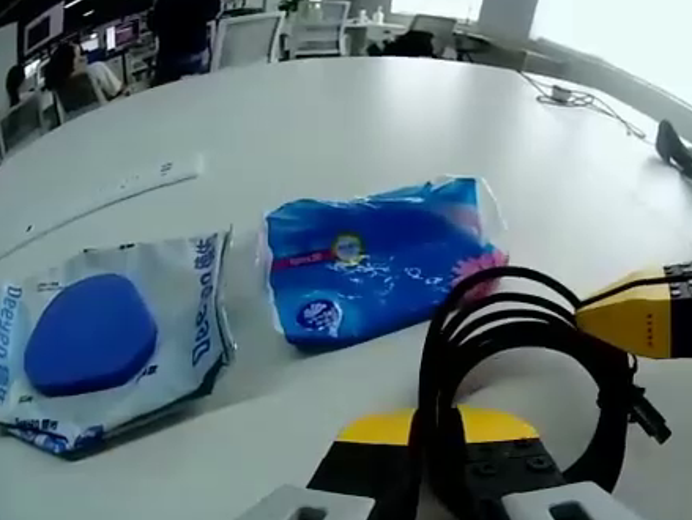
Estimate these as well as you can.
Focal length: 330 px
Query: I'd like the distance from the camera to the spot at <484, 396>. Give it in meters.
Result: about 0.135 m
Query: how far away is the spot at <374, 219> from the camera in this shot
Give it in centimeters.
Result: about 18.8 cm
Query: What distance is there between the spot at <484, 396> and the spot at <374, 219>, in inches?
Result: about 4.4 in
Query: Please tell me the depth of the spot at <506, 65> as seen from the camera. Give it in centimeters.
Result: about 170.7 cm
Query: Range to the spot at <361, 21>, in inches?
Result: about 102.6 in
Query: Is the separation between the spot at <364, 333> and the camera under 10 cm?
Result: no
